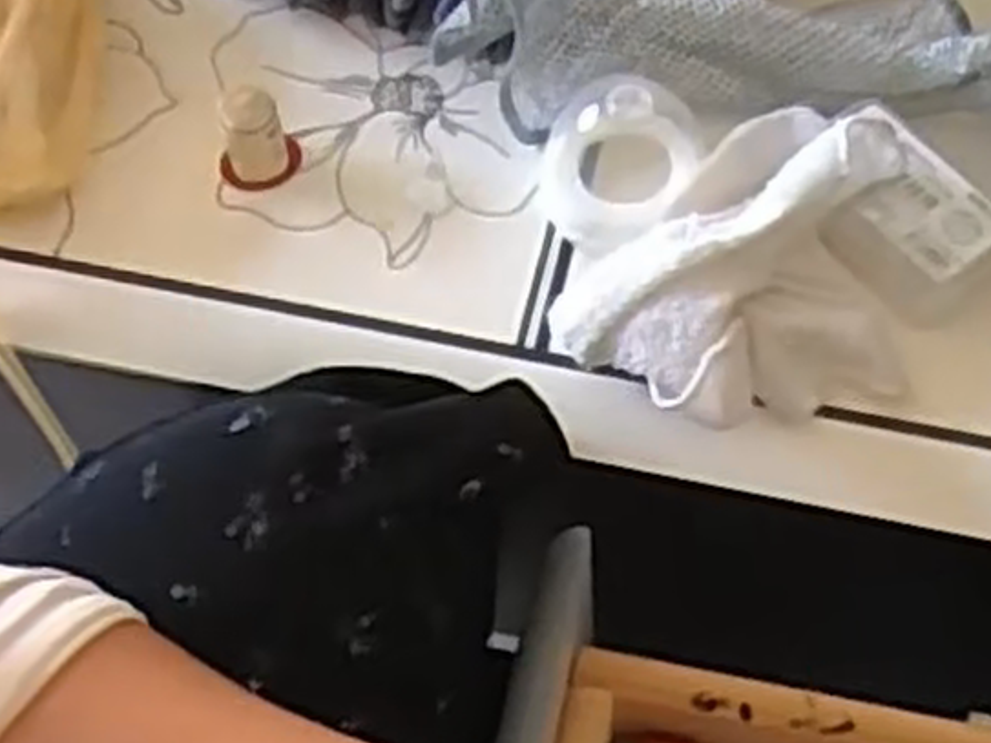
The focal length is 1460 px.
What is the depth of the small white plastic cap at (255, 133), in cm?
53.5
